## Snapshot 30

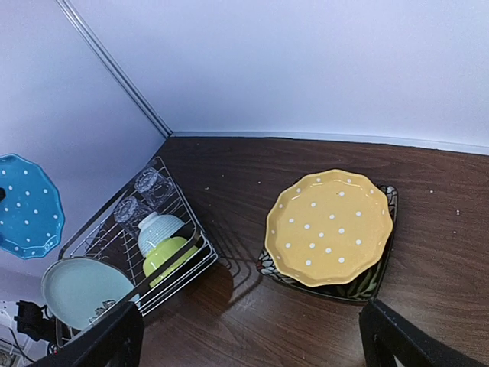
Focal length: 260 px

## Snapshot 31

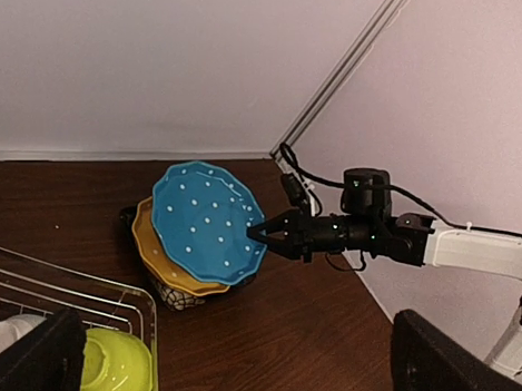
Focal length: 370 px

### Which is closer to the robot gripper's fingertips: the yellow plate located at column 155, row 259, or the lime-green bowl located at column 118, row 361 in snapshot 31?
lime-green bowl

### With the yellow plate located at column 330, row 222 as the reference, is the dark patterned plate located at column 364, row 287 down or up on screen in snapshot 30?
down

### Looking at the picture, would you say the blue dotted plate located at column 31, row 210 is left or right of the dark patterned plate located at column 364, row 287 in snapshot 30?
left

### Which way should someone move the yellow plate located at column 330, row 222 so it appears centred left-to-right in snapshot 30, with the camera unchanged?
left

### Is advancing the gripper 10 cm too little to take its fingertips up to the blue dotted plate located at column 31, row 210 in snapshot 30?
Yes.

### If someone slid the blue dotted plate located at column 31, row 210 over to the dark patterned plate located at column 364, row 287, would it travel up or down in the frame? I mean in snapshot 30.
down

